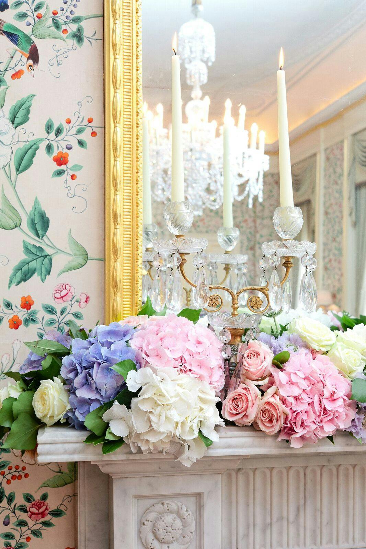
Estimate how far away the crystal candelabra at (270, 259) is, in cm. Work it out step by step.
Endpoints: (151, 288), (317, 288)
Actual size ≈ 26.5 cm
Size in pixels = 317 - 151 = 166 px
Focal length ≈ 480 px
Distance = focal length · actual size / size in pixels = 480 · 26.5 / 166 = 76.6 cm
